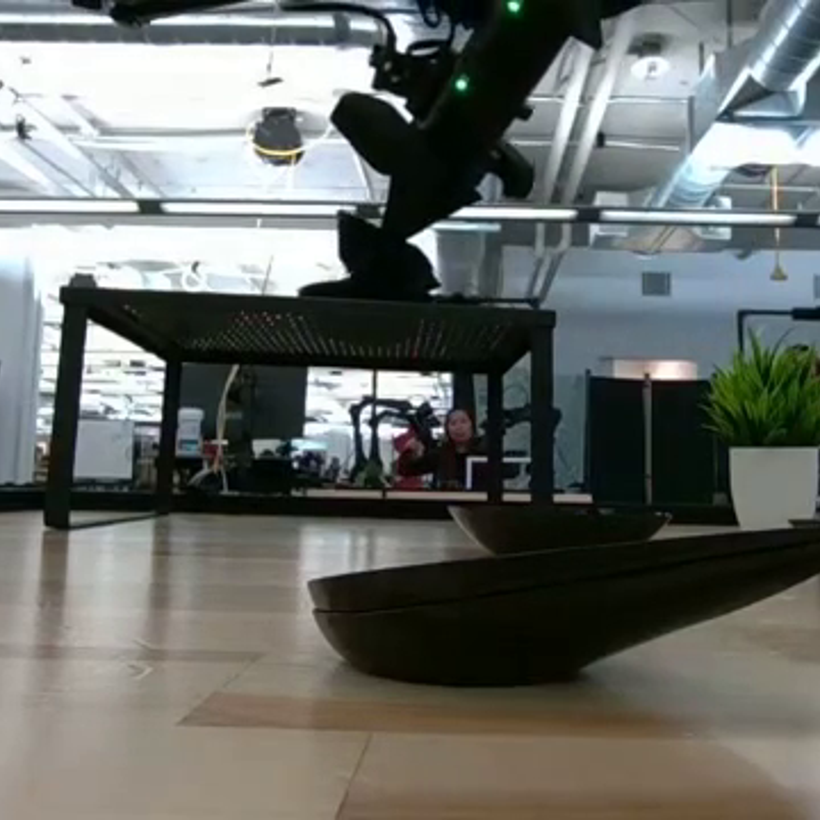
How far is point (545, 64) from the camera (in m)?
0.498
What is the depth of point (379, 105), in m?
0.480
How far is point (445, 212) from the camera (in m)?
0.573
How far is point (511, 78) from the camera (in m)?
0.495
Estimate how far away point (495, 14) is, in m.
0.483
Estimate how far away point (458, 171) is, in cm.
56.5
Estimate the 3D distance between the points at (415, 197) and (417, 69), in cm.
8.7
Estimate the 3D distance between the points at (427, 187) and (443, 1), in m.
0.125
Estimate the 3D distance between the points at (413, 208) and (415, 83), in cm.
8.6
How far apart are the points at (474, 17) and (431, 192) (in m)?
0.122
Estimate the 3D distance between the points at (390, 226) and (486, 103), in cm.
12.3
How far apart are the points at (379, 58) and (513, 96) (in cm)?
10.1
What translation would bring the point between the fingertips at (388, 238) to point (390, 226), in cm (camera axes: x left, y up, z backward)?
-0.3, 0.5, 1.7
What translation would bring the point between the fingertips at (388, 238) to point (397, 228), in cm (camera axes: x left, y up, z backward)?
-0.9, 0.2, 2.2
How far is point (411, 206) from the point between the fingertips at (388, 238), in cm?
4.9
